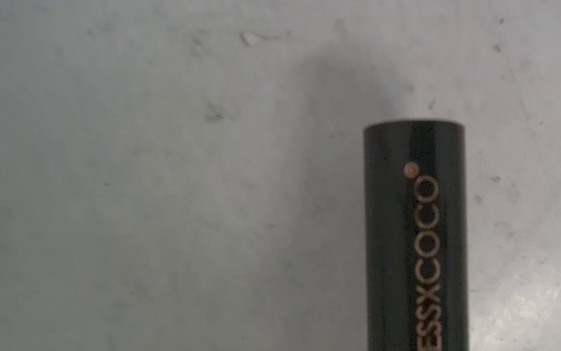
Input: At what distance from the camera does the black lipstick located at (414, 263) appear?
Output: Around 7.3 cm.
Input: how far is it the spot at (157, 331) to the black lipstick located at (414, 263)
Output: It's about 5.9 cm.
Input: So how far away from us is the spot at (461, 263) in this picture?
Output: That's 7.5 cm.
Input: distance from camera to the spot at (508, 106)?
Output: The spot at (508, 106) sits about 9.7 cm away.
